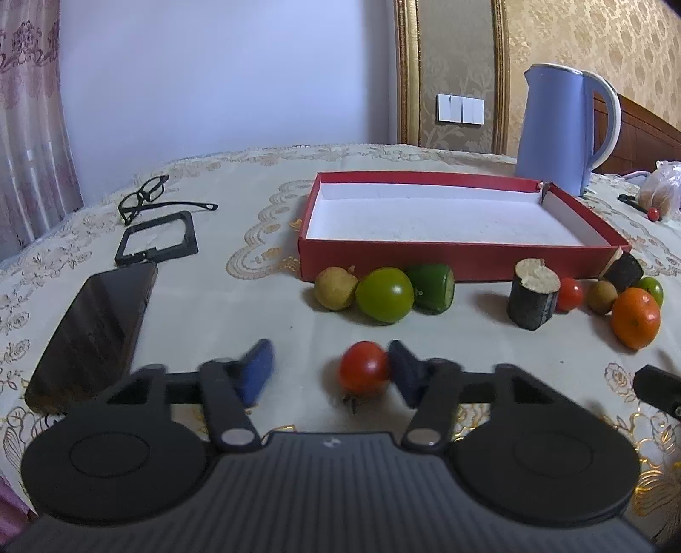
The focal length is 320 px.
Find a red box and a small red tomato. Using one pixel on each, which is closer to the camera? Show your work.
Red box: at (462, 265), depth ~ 21.4 cm
Small red tomato: at (364, 368), depth ~ 13.8 cm
Compare the depths: 13.8 < 21.4
Closer to the camera: small red tomato
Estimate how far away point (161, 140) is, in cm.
91.7
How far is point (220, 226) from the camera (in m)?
0.339
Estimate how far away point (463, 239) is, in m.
0.284
